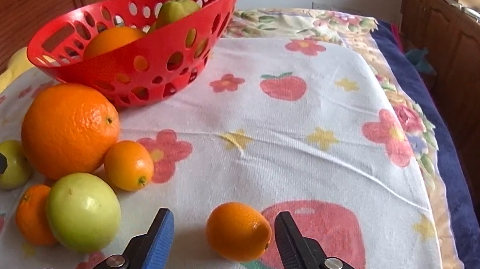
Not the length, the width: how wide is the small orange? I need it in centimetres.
Roughly 3.6 cm.
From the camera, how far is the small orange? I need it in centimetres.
Approximately 12.1 cm.
